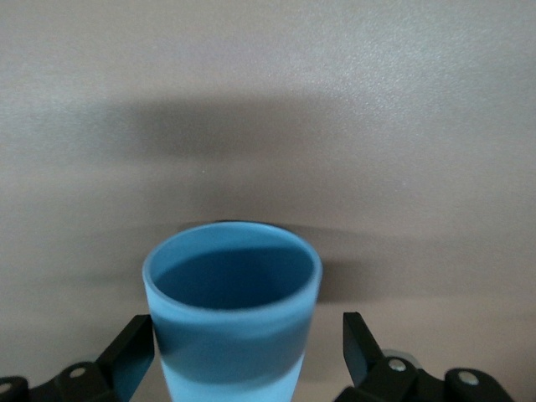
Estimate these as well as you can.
Q1. you're the gripper. is the cup @ (230, 334) less than 2 centimeters from your fingertips?
A1. No.

